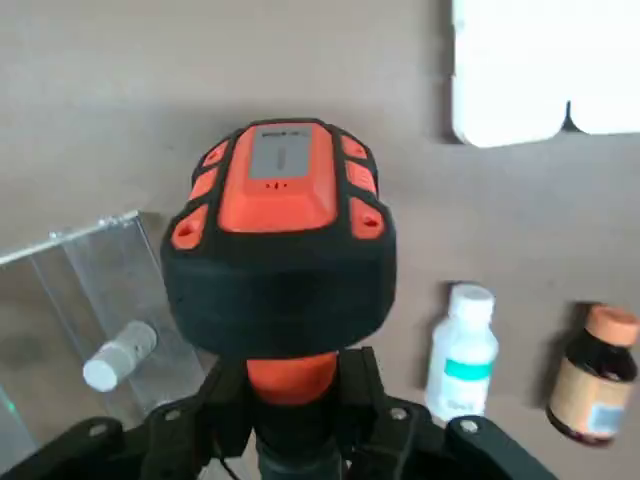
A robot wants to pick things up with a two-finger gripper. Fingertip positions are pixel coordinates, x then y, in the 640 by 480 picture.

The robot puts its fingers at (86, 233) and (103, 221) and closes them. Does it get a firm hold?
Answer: No

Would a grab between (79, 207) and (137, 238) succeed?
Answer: No

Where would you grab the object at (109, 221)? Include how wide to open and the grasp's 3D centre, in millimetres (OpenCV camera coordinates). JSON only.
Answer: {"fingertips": [[93, 193], [123, 251]], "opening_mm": 51, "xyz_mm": [-170, -17, 306]}

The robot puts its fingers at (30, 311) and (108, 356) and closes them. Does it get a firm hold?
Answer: No

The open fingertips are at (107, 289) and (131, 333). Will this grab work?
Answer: No

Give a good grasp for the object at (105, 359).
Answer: [[99, 331], [148, 372]]

